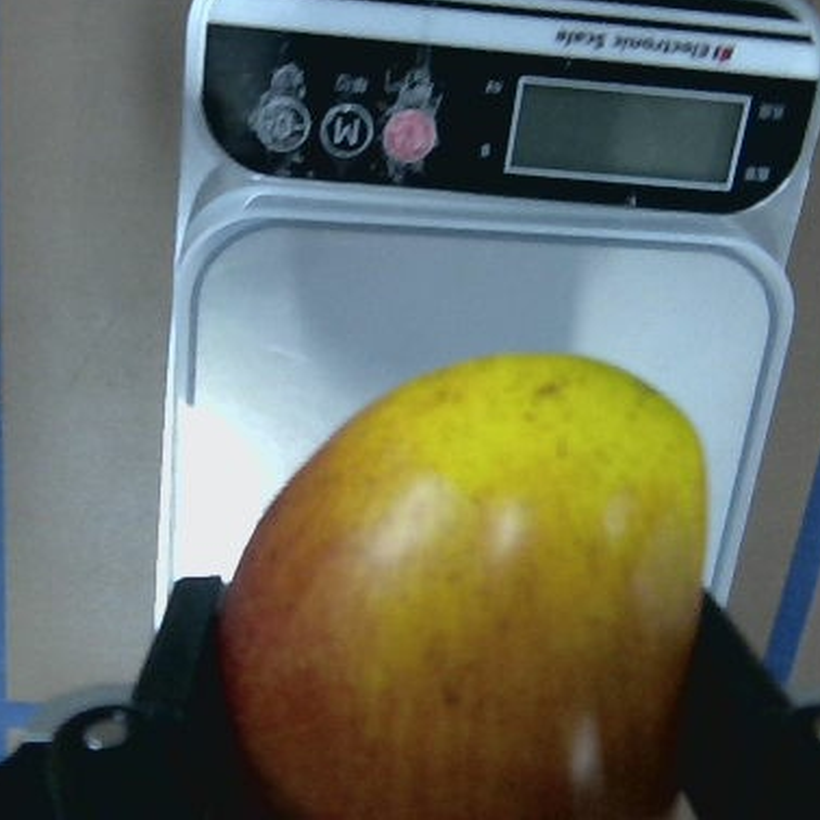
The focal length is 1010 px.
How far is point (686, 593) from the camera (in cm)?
13.3
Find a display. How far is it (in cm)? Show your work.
Position in the image: (593, 131)
Edges: (511, 124), (738, 144)
Size in pixels = √((738 − 511)² + (144 − 124)²) = 228 px
Real size ≈ 5.3 cm
Distance = focal length × real size / size in pixels = 1010 × 5.3 / 228 = 23.5 cm
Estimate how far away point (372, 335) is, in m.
0.229
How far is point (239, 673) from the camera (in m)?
0.135
